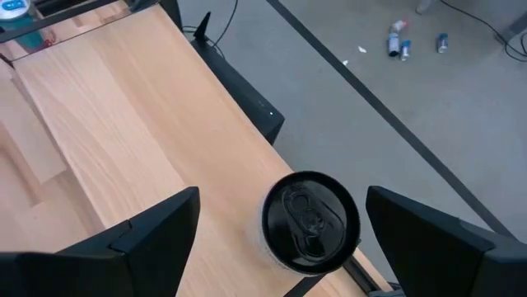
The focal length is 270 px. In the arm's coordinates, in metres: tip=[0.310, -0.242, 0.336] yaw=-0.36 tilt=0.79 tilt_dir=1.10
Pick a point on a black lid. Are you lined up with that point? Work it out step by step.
Black lid: at (310, 215)
Going straight down, the gripper lands at: (271, 214)
Offset right in the picture ~ 0.022 m
Offset up in the picture ~ 0.000 m
Picture right, in the arm's axes = (cos(yaw), sin(yaw)) = (cos(-0.36), sin(-0.36)) = (0.936, -0.352)
Picture up, in the arm's axes = (-sin(yaw), cos(yaw)) = (0.352, 0.936)
Move = offset right * picture right + offset up * picture up = 0.022 * (0.936, -0.352) + 0.000 * (0.352, 0.936) = (0.021, -0.008) m
Target = tip + move = (0.310, -0.242) + (0.021, -0.008) = (0.331, -0.250) m
Length of the move = sqrt(0.021**2 + (-0.008)**2) = 0.022 m
Lined up (within 0.02 m)? 0.022 >= 0.02, so no
